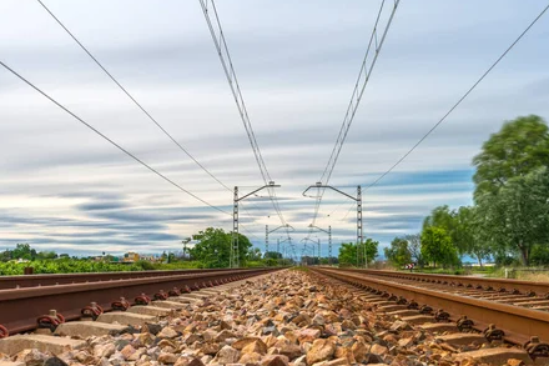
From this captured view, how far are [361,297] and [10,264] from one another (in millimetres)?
17662

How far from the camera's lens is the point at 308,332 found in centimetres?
459

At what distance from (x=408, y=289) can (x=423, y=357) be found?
5067 millimetres

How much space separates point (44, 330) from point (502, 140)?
49057 millimetres

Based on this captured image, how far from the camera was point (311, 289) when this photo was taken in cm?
1239

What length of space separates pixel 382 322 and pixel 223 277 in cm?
1477

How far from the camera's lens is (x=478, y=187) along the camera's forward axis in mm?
48955

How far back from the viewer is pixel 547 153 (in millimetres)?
48418

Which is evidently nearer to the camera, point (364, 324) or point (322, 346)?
point (322, 346)

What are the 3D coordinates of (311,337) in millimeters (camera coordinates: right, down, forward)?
(269, 1129, 4465)

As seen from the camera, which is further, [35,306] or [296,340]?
[35,306]

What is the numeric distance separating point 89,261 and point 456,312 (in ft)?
92.8

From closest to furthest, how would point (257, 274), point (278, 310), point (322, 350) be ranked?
point (322, 350) < point (278, 310) < point (257, 274)

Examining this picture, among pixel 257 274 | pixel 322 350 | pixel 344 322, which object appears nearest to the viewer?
pixel 322 350

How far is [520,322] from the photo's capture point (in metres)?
5.39

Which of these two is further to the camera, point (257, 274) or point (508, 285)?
point (257, 274)

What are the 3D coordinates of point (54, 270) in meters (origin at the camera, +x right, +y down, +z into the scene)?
(-9.11, 3.62, 25.68)

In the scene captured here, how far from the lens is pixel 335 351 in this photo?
146 inches

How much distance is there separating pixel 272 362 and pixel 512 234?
4390 cm

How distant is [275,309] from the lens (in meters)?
7.78

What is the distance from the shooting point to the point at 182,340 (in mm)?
5130

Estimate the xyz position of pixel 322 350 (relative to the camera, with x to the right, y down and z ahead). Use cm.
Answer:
(29, 101, 371)

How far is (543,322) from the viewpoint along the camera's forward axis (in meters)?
4.95
